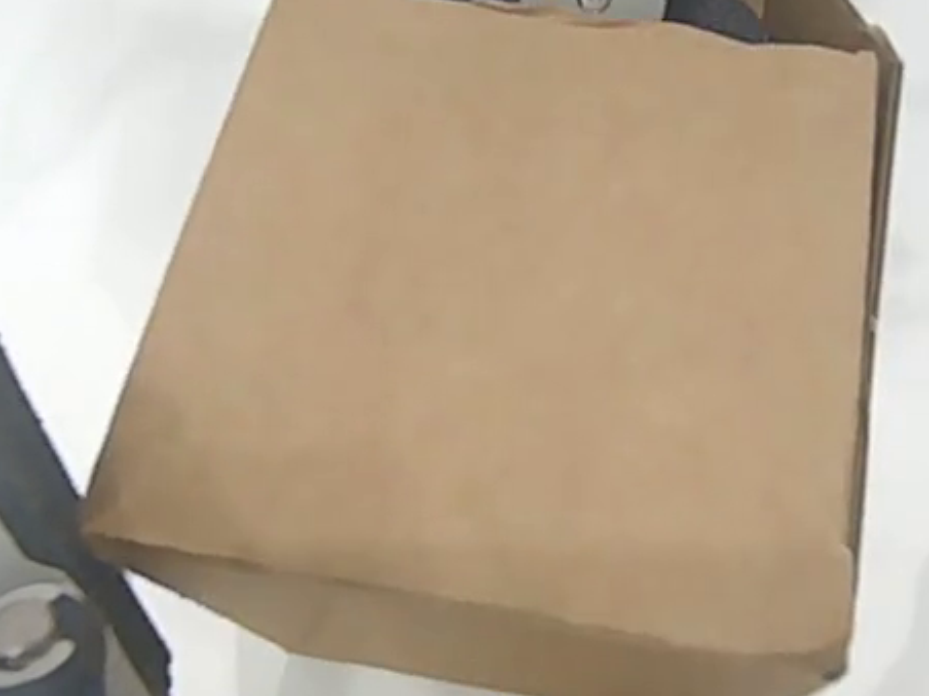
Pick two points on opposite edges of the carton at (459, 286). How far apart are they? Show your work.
True size ≈ 7.8 cm
Edge pixels: (180, 238), (871, 358)
Size in pixels = sqrt((871 - 180)^2 + (358 - 238)^2) = 701 px
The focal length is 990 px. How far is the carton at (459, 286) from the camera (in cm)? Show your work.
Depth = focal length * true size / size in pixels = 990 * 7.8 / 701 = 11.0 cm
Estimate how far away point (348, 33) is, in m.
0.124
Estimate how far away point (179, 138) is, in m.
0.219
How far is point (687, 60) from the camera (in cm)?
12.1
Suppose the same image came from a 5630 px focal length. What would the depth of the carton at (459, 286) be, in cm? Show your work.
Depth = focal length * true size / size in pixels = 5630 * 7.8 / 701 = 62.6 cm
